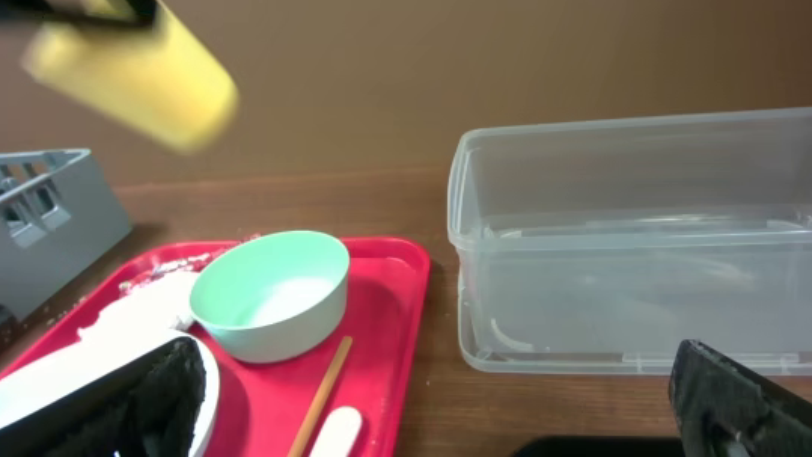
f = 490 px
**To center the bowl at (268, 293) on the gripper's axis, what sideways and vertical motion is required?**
left 14.1 centimetres; down 17.9 centimetres

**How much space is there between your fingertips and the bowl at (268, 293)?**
around 34.4 centimetres

